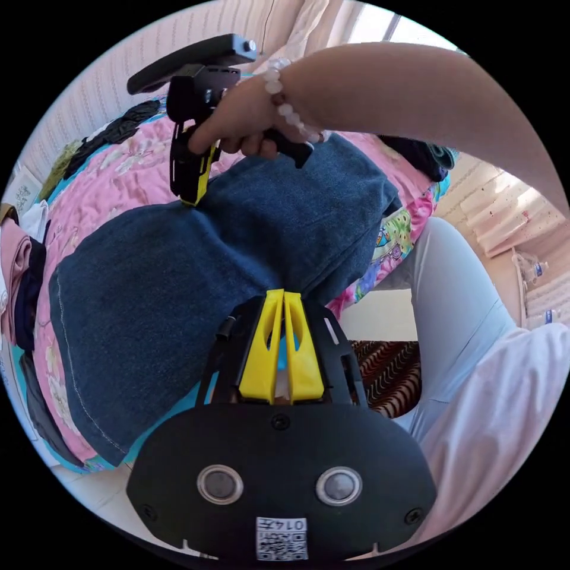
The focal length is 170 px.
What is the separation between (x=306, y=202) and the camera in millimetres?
207

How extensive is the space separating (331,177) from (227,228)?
6.91 inches

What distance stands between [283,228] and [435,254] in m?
0.35

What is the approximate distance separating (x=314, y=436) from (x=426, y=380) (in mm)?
314

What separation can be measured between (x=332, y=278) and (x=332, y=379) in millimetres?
152

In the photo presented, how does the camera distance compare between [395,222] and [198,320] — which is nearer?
[198,320]

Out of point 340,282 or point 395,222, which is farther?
point 395,222

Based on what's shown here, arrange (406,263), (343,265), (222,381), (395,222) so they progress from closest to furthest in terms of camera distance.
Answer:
(222,381), (343,265), (395,222), (406,263)

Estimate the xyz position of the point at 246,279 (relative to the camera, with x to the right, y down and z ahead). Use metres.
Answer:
(-0.047, -0.012, 0.179)

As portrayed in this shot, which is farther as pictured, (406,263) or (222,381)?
(406,263)

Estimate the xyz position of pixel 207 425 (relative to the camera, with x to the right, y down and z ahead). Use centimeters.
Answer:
(-2.8, 4.6, 4.2)

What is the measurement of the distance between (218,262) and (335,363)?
160 mm

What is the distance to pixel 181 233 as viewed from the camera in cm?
17.7

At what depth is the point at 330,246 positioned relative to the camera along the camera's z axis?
0.644ft

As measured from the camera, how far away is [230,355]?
2.89 inches

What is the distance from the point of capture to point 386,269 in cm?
32.8

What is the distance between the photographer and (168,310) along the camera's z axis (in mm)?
152

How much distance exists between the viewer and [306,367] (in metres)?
0.07

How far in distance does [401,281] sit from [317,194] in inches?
15.40

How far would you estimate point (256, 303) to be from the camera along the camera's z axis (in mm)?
106

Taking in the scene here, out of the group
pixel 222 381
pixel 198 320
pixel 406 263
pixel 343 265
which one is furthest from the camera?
pixel 406 263

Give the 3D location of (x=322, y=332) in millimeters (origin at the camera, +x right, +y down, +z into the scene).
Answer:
(18, 23, 88)

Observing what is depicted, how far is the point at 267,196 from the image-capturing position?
205 millimetres
